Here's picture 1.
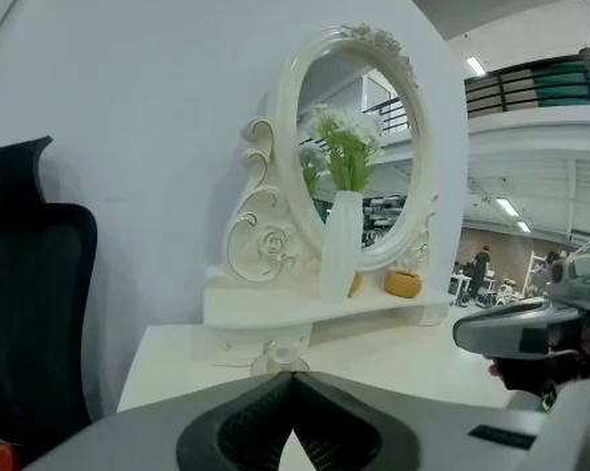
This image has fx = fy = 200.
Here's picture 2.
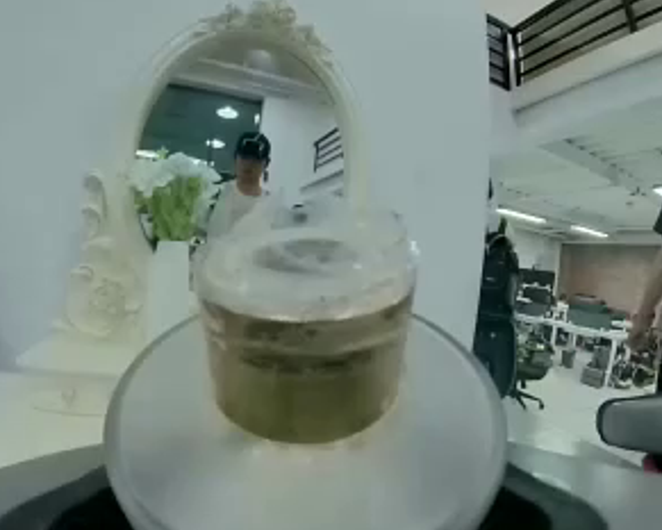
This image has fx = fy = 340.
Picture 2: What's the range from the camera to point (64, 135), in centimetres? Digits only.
59.0
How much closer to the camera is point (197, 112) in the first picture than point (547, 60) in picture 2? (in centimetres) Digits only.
235.6
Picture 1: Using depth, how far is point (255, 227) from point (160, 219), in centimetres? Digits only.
21.1
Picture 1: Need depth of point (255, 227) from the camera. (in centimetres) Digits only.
37.4
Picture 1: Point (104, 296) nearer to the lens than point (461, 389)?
No
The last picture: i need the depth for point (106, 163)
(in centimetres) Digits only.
54.0
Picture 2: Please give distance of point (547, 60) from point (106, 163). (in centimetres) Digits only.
377.3
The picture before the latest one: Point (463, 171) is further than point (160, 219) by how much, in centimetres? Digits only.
39.0
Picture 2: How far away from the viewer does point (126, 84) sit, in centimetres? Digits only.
62.9
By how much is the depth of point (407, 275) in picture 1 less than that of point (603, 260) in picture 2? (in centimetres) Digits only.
409.4
